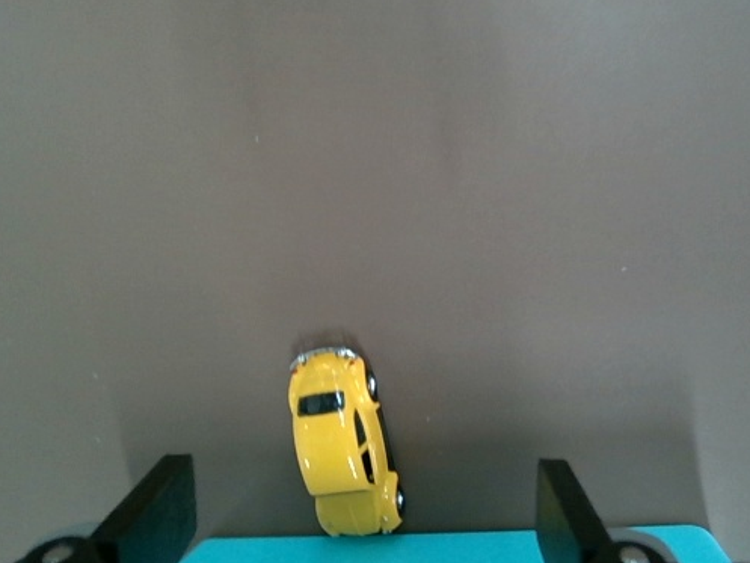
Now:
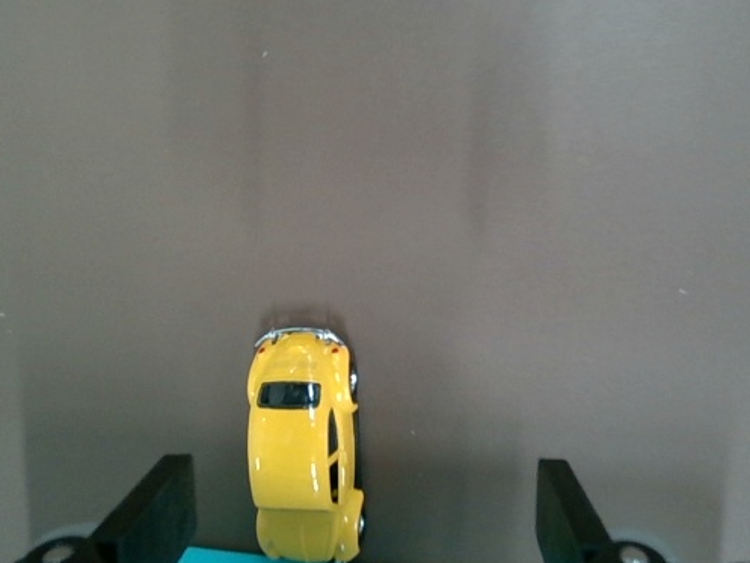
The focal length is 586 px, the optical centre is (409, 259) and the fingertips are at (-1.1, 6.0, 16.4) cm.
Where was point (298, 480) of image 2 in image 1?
[340, 470]
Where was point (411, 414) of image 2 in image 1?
[423, 404]
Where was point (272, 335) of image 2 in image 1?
[301, 358]
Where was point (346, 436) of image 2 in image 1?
[372, 430]
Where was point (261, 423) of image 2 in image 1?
[304, 429]
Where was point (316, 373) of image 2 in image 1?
[340, 383]
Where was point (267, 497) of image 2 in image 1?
[319, 487]
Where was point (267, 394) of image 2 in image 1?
[305, 405]
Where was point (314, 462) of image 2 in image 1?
[349, 454]
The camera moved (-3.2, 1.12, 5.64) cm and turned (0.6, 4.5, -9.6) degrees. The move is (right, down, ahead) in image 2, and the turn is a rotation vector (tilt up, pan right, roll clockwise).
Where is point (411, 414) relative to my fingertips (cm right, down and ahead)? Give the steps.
Same point in image 1: (423, 404)
Lens distortion: small
Without the rotation = (423, 404) rotated by (-0.6, -4.5, 9.6) degrees = (352, 407)
Shift in x = 352 - 411 = -59 px
Pixels from centre = 352 - 409 = -57 px
Depth = (focal length * move right - pixels from centre * move ahead) / shift = (586 * (-3.2) - (-57) * 5.64) / (-59) = (-1875.2 - (-321.48)) / (-59) = -1553.72 / (-59) = 26.3 cm
Right of the camera = (x - centre x) * depth / focal length = (411 - 409) * 26.3 / 586 = 0.1 cm
Down from the camera = (y - centre y) * depth / focal length = (414 - 259) * 26.3 / 586 = 7.0 cm
Offset = (right, down, depth) - fingertips = (0.1, 7.0, 26.3) - (-1.1, 6.0, 16.4) = (1.2, 1.0, 9.9) cm
Between the fingers? no
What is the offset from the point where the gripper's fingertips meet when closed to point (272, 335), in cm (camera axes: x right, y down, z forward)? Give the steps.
Same point in image 1: (301, 358)
Lens distortion: small
Without the rotation = (301, 358) rotated by (-0.6, -4.5, 9.6) degrees = (237, 343)
Shift in x = 237 - 272 = -35 px
Pixels from centre = 237 - 409 = -172 px
Depth = (focal length * move right - pixels from centre * move ahead) / shift = (586 * (-3.2) - (-172) * 5.64) / (-35) = (-1875.2 - (-970.08)) / (-35) = -905.12 / (-35) = 25.9 cm
Right of the camera = (x - centre x) * depth / focal length = (272 - 409) * 25.9 / 586 = -6.1 cm
Down from the camera = (y - centre y) * depth / focal length = (335 - 259) * 25.9 / 586 = 3.4 cm
Offset = (right, down, depth) - fingertips = (-6.1, 3.4, 25.9) - (-1.1, 6.0, 16.4) = (-5.0, -2.6, 9.5) cm
Between the fingers? no
